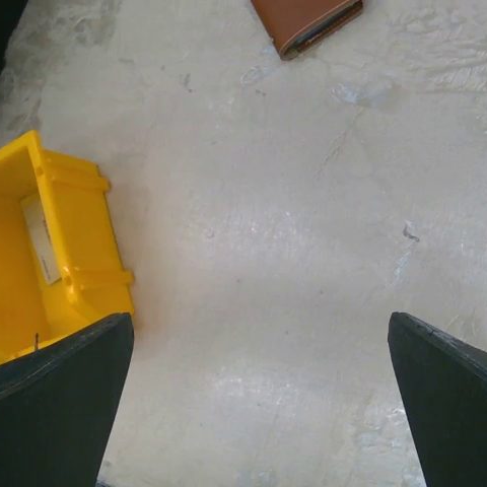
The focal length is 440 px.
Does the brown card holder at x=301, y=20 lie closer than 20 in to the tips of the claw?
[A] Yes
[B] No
[A]
